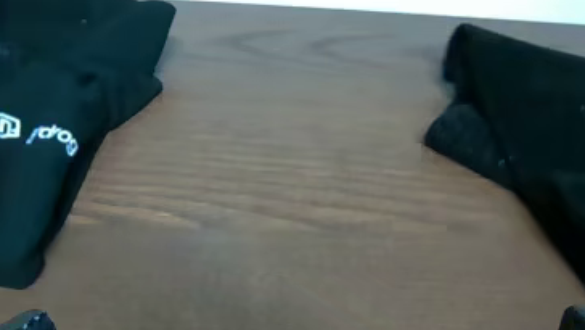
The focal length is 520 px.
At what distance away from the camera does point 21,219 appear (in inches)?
11.27

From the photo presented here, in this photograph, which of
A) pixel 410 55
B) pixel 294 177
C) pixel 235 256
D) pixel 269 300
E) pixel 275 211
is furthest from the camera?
pixel 410 55

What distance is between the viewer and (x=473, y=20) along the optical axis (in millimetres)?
616

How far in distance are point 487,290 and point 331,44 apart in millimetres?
310

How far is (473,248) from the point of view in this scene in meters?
0.330

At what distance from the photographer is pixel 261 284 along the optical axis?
11.67 inches

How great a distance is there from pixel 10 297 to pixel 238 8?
1.326 ft

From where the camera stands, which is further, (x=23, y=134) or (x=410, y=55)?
(x=410, y=55)

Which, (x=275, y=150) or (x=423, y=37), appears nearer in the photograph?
(x=275, y=150)

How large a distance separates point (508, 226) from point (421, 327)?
0.109 m

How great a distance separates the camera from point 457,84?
1.535 feet

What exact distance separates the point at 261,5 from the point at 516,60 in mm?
303

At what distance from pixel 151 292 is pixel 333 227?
0.383 feet

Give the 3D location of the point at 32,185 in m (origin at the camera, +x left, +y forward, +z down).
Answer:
(0.149, 0.301, 0.012)

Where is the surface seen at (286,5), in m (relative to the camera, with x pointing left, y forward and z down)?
(0.007, 0.601, -0.185)

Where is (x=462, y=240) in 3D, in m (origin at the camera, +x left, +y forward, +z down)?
(-0.108, 0.334, 0.048)

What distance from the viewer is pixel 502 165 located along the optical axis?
15.16 inches

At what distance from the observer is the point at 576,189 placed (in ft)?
1.123

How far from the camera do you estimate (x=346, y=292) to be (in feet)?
0.974

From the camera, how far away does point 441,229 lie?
34.0 cm

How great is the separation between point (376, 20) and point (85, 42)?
1.051 feet

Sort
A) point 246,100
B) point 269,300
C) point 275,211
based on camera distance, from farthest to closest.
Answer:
point 246,100 > point 275,211 > point 269,300

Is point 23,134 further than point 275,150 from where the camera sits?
No
